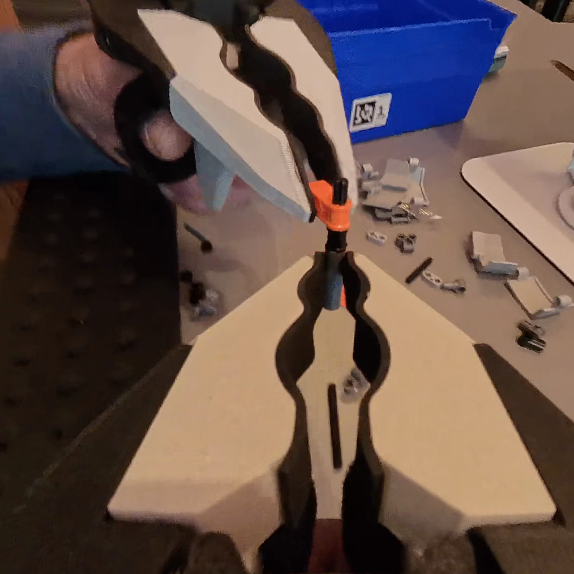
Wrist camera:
**Which one is more in the foreground, point (74, 85) or point (226, 209)?**
point (74, 85)

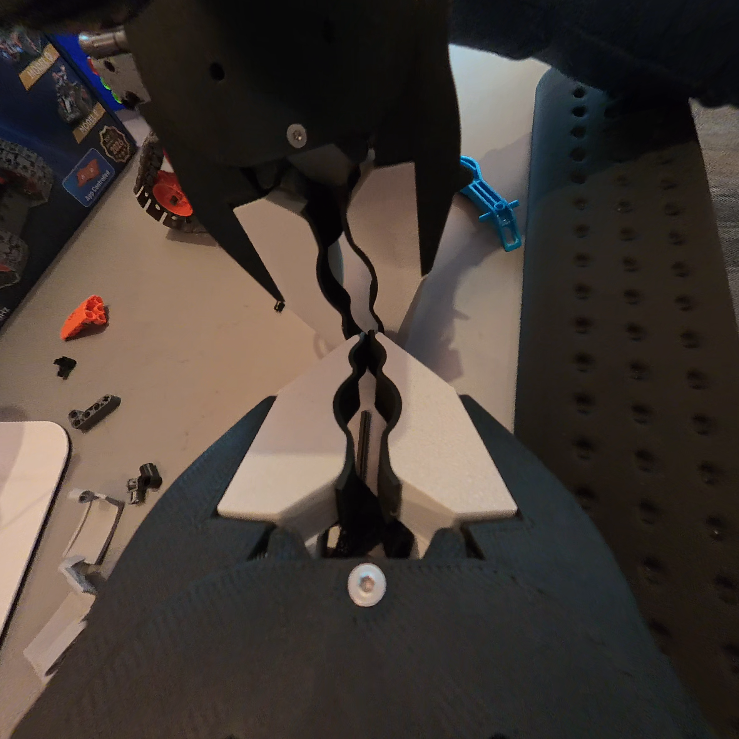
**Which one is more in the foreground, point (574, 427) or point (394, 431)?**
point (394, 431)

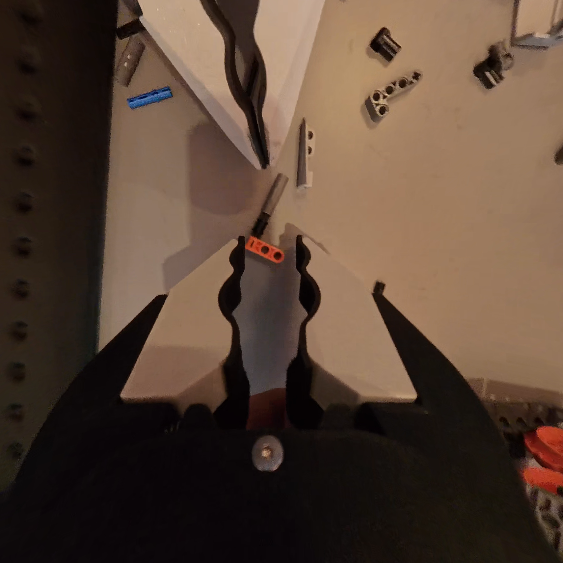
**Which one is more in the foreground, point (387, 157) or point (91, 133)?**
point (91, 133)

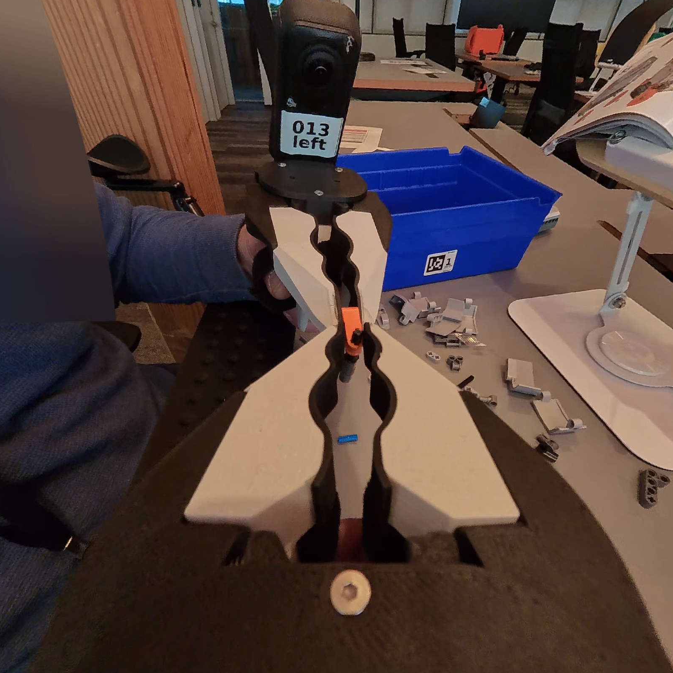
**Which one is more in the foreground, point (287, 396) or point (300, 557)?**
point (287, 396)

